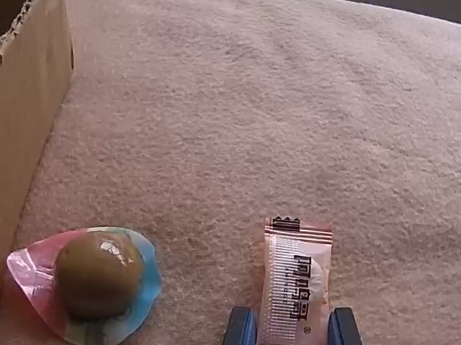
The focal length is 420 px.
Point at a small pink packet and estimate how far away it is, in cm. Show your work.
Pixel: (294, 315)
Edge pixels: (262, 294), (328, 297)
Apparent size = √((328 - 262)² + (297 - 294)²) = 66 px
True size ≈ 2.0 cm
Distance from the camera = focal length × true size / apparent size = 420 × 2.0 / 66 = 12.7 cm
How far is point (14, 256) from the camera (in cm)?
10.8
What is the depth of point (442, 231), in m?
0.16
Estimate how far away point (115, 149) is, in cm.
14.6
